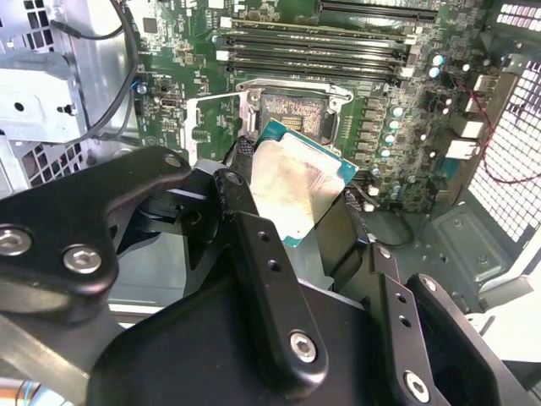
measured depth of the point at 218,140 (cm) = 32.0
measured depth of the point at 434,64 (cm) = 27.2
measured depth of the point at 359,250 (cm) = 12.2
measured depth of the point at 305,75 (cm) = 28.3
measured depth of the point at 196,342 (cm) = 6.1
